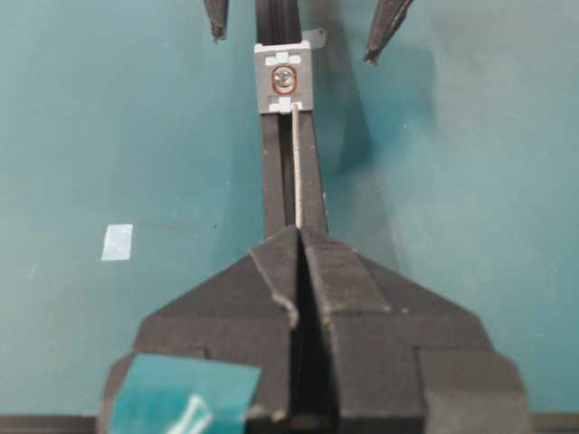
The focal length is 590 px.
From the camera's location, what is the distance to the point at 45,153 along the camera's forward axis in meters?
0.259

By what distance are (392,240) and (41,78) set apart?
0.194 metres

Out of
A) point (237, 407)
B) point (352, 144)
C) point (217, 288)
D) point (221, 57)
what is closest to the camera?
point (237, 407)

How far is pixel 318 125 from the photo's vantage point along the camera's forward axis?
0.265 m

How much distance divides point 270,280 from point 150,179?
0.157m

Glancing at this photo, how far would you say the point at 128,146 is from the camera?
25.9 centimetres

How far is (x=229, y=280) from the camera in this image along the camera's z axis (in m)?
0.102

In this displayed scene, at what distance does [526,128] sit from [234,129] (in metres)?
0.129

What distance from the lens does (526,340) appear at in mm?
193

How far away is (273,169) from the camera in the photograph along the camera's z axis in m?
0.196

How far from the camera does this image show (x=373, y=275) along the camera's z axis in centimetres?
10.5

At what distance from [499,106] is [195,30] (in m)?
0.162

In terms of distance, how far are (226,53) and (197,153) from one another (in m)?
0.074

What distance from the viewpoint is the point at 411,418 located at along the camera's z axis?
0.068 metres

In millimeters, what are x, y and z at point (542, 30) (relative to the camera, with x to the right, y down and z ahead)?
(133, -102, 305)

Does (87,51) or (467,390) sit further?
(87,51)

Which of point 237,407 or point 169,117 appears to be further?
point 169,117

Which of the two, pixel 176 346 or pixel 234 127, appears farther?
pixel 234 127

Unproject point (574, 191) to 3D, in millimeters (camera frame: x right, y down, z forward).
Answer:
(115, -14, 234)

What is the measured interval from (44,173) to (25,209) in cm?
2.1

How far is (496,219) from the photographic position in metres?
0.226

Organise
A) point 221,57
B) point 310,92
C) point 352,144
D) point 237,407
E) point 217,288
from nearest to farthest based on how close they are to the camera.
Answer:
point 237,407
point 217,288
point 310,92
point 352,144
point 221,57

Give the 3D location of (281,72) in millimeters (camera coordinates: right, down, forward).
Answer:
(-1, -52, 200)
